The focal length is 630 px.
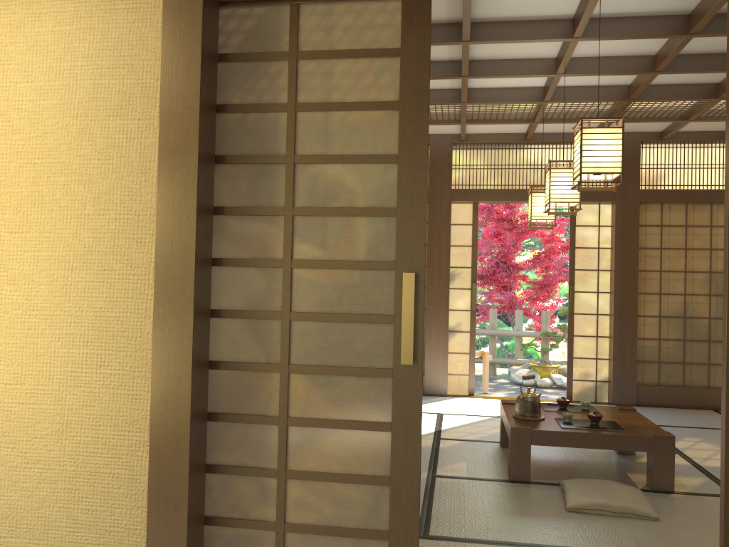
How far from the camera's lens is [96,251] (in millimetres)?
2145

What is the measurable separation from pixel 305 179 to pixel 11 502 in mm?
1503

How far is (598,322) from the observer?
713 centimetres

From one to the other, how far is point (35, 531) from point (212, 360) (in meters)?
0.83

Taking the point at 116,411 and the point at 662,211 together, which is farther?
the point at 662,211

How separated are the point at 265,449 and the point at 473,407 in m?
4.68

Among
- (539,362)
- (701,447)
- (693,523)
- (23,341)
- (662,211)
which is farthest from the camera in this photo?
(539,362)

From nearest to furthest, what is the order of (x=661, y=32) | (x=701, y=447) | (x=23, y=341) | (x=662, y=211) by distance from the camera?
(x=23, y=341) → (x=661, y=32) → (x=701, y=447) → (x=662, y=211)

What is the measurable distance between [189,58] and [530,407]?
3280 mm

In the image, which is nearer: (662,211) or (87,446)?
(87,446)

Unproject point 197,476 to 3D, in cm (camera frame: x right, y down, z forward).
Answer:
(-55, 67, 210)

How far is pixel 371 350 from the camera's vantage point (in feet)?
6.99

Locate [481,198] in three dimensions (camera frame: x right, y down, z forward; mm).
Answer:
(1327, -851, 7152)

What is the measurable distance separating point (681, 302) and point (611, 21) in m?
3.87

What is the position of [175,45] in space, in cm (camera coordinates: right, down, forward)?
(-62, -75, 206)

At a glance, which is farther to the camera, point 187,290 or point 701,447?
point 701,447

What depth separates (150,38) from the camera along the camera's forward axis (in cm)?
213

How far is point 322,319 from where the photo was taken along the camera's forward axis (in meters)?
2.15

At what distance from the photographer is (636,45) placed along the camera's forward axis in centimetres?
459

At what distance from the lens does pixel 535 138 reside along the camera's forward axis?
7080mm

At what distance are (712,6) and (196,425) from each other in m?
3.66

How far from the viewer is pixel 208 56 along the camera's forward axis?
2104 mm

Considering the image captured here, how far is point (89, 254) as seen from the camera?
2.15m
